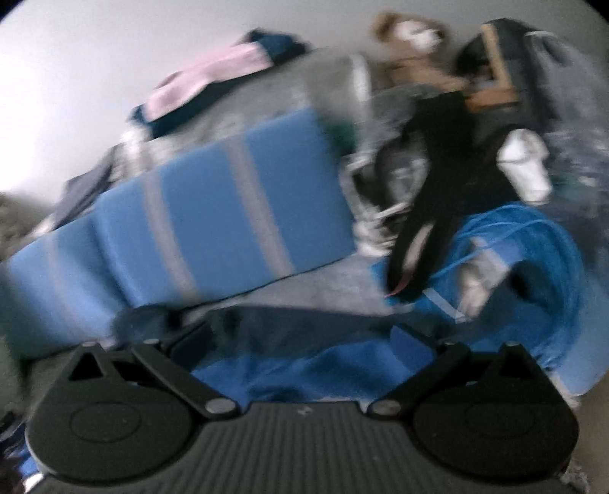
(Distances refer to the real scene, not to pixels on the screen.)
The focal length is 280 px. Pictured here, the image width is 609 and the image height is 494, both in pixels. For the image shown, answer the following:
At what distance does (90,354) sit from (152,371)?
0.95 inches

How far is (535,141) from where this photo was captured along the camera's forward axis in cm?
33.3

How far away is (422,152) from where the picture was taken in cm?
47.0

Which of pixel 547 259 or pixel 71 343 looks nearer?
pixel 547 259

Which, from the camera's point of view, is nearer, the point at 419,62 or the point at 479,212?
the point at 479,212

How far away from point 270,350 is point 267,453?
18.40 inches

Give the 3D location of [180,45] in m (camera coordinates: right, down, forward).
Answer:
(-0.339, -0.581, 0.551)

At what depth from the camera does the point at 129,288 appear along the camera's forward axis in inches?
23.46

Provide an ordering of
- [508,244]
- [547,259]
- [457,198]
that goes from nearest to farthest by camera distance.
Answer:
[547,259], [508,244], [457,198]

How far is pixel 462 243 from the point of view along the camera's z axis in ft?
1.38

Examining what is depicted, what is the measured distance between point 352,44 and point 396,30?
0.430ft

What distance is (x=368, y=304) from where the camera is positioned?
52.6cm

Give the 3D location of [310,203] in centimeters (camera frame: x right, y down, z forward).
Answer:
(1.1, -11.3, 57.2)

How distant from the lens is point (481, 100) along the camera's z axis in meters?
0.53

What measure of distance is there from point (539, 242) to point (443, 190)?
0.624ft

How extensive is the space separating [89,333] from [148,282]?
274mm

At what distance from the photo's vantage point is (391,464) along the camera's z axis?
3.9 centimetres

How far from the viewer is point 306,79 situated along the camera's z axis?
1.838ft

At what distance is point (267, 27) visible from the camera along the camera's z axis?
1.831 feet

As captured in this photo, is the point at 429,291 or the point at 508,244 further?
the point at 429,291

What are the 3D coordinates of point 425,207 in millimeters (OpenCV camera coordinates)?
(211, -90, 460)

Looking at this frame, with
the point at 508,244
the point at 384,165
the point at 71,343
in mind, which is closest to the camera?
the point at 508,244

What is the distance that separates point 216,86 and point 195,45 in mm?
234
